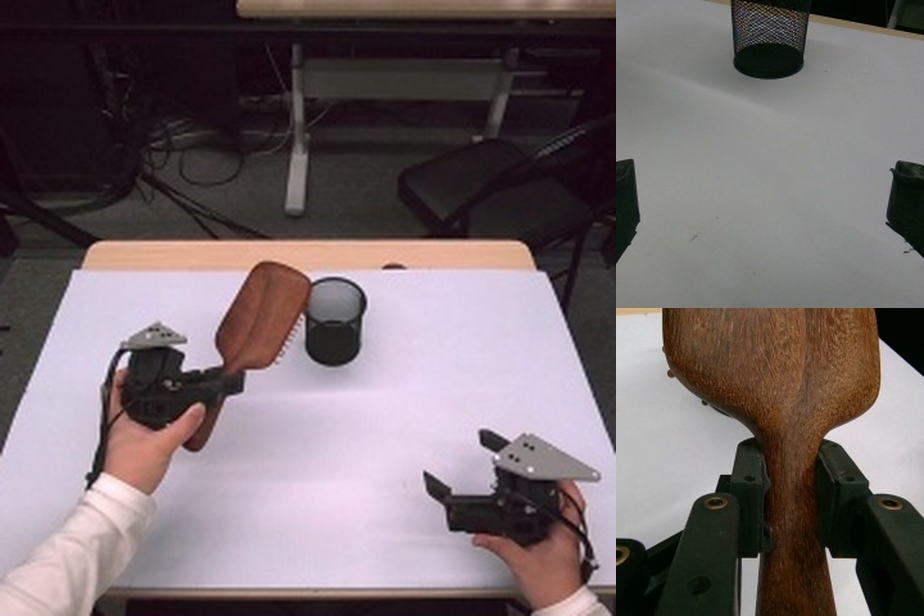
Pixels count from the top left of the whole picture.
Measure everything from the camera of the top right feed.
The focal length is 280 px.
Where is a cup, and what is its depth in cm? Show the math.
Position in the image: (769, 35)
Opposite edges: (733, 39), (805, 39)
Apparent span = 805 − 733 = 72 px
Real span ≈ 7.6 cm
Depth = focal length × real span ÷ apparent span = 280 × 7.6 ÷ 72 = 29.6 cm
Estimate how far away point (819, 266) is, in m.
0.15
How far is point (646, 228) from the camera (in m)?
0.17
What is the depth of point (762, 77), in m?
0.30
